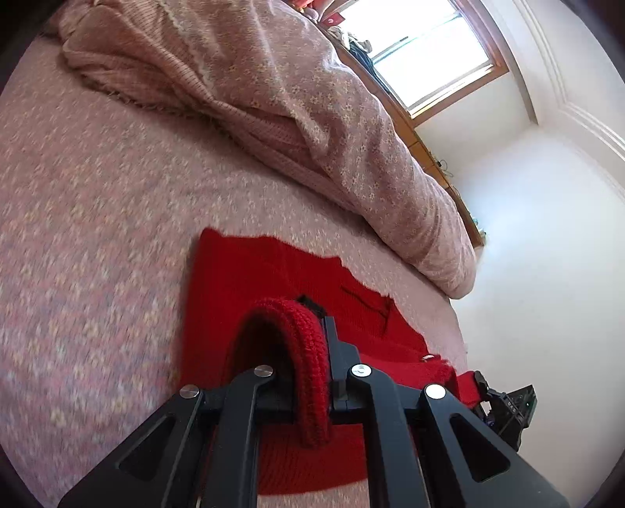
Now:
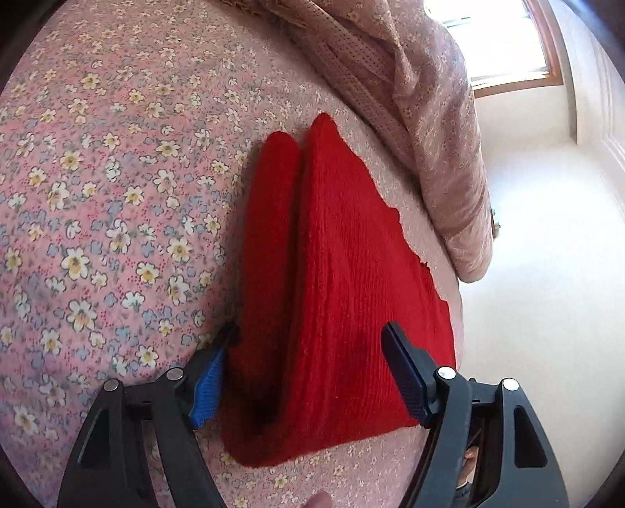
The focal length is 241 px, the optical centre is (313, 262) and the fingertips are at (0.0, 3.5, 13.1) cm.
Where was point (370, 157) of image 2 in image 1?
[307, 217]
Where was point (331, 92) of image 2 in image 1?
[259, 170]
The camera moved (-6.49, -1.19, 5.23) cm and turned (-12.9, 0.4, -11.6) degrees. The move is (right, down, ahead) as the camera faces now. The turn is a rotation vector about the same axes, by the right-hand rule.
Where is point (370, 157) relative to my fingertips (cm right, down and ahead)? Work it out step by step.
In image 1: (307, 217)
Lens distortion: too large to triangulate
Depth by eye ≈ 28.3 cm
Right of the camera ≈ 7.3 cm
Down from the camera ≈ -13.4 cm
Offset = (right, down, depth) − fingertips = (7.3, -13.4, 28.3) − (0.0, 3.5, 13.1) = (7.3, -16.9, 15.2) cm
Between the fingers? no
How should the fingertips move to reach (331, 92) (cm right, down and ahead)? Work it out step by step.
In image 1: (259, 170)
Lens distortion: too large to triangulate
Depth by eye ≈ 23.3 cm
Right of the camera ≈ 2.1 cm
Down from the camera ≈ -20.2 cm
Offset = (right, down, depth) − fingertips = (2.1, -20.2, 23.3) − (0.0, 3.5, 13.1) = (2.1, -23.7, 10.2) cm
Between the fingers? no
